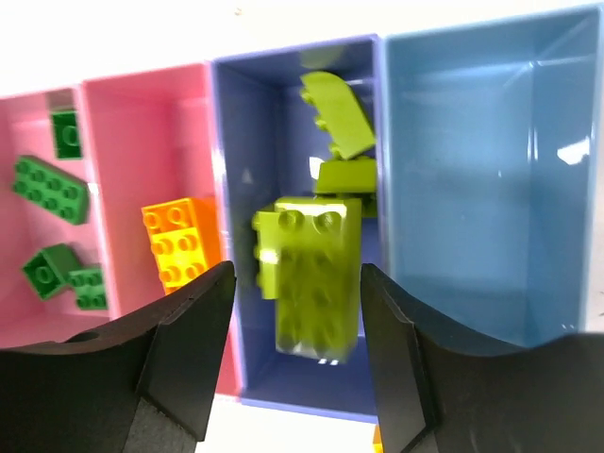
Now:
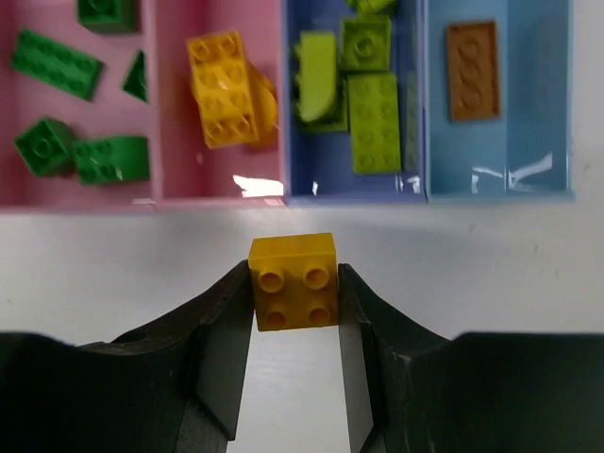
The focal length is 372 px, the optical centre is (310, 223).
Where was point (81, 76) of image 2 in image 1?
[71, 203]
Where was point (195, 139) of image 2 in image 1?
hidden
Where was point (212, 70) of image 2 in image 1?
[164, 239]
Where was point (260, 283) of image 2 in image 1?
moved
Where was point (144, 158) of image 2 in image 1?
hidden
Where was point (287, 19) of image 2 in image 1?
[231, 199]
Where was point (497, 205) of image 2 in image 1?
hidden
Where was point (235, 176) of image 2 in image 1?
hidden
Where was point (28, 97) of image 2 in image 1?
[34, 216]
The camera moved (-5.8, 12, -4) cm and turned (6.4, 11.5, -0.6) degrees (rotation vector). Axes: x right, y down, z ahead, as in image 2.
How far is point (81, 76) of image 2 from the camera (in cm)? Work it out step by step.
Match in image 1: (71, 203)
Lens distortion: small
Without the rotation = (71, 203) rotated by (-6.4, -11.5, 0.6) degrees = (-52, 242)
Shift in y = 242 - 76 = 166 px
Pixels from centre = 242 - 223 = 19 px
Depth = (focal length * move down - pixels from centre * move ahead) / shift = (372 * 12 - 19 * (-4)) / 166 = (4464 - (-76)) / 166 = 4540 / 166 = 27.3 cm
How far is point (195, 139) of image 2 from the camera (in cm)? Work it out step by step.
Match in image 1: hidden, so can't triangulate
Depth by eye ~ 25.5 cm
